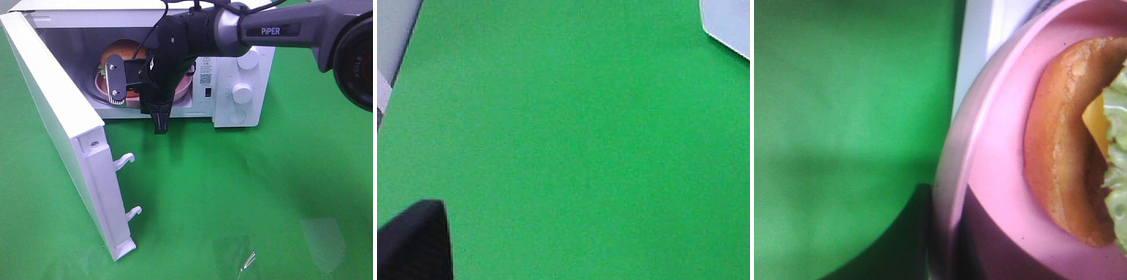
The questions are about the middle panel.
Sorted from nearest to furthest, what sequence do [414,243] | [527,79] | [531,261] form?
[414,243] < [531,261] < [527,79]

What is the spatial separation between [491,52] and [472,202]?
0.672 feet

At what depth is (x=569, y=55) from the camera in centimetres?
60.3

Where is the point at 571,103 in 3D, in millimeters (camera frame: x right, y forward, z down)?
(7, 555, -36)

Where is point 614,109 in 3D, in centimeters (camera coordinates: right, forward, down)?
(4.8, 53.0, -2.8)

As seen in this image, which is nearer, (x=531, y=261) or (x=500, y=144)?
(x=531, y=261)

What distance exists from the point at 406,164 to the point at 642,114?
8.99 inches

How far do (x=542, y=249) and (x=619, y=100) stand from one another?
0.529 ft

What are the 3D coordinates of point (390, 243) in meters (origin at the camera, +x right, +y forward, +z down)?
(-0.029, 0.101, 0.017)

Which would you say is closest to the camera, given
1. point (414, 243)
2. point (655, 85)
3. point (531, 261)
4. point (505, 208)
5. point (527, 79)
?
point (414, 243)

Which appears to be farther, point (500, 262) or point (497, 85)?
point (497, 85)

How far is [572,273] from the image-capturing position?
1.422ft

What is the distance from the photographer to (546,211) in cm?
47.8

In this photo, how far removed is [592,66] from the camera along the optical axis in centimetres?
58.1

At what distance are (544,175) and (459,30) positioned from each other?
0.897ft

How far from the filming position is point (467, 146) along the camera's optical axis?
55.6cm

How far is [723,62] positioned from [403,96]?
13.50 inches

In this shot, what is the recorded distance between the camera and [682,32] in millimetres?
574

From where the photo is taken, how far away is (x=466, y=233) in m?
0.489

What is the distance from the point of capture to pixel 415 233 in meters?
0.107

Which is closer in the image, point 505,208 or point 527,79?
point 505,208

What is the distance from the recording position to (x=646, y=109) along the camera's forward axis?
518mm

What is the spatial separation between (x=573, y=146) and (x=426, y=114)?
0.178 meters
